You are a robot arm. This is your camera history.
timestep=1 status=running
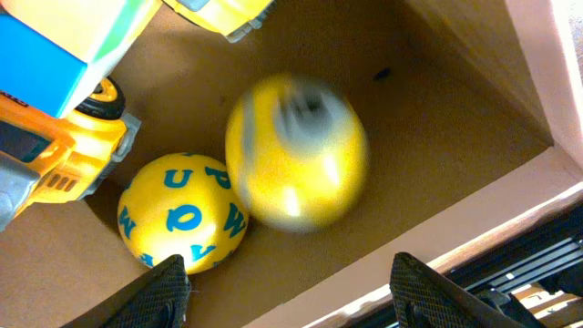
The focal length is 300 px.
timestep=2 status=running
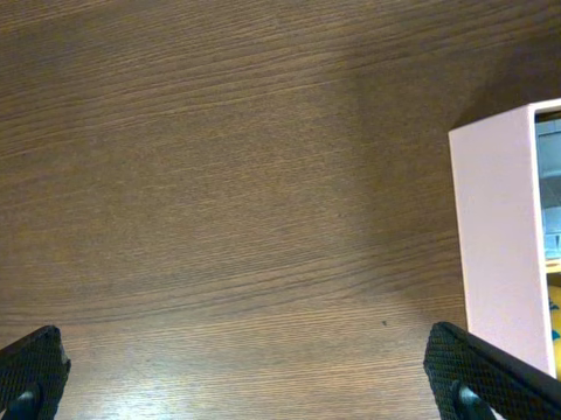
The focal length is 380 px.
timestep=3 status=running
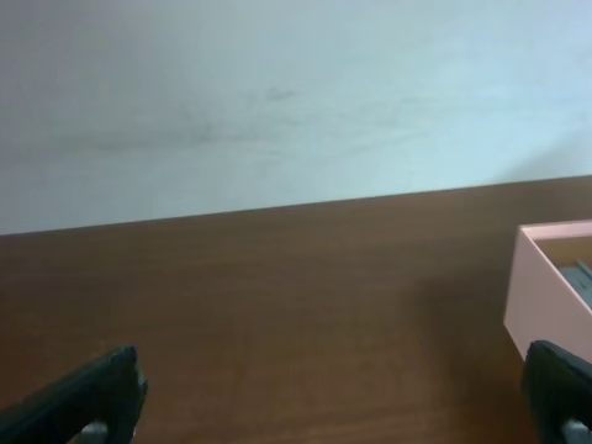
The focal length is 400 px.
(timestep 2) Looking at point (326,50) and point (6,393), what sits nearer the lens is point (6,393).
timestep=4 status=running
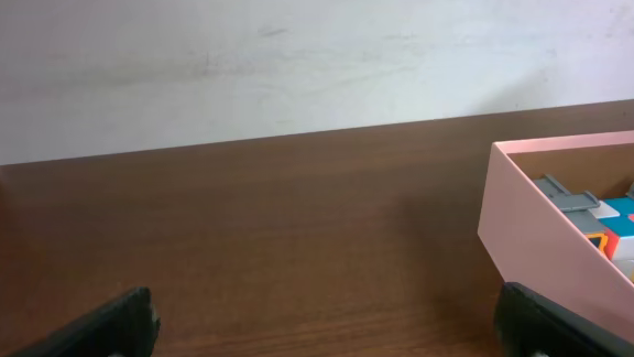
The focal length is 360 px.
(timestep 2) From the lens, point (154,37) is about 30.5 cm away.
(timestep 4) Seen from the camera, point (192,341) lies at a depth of 28.7 cm.
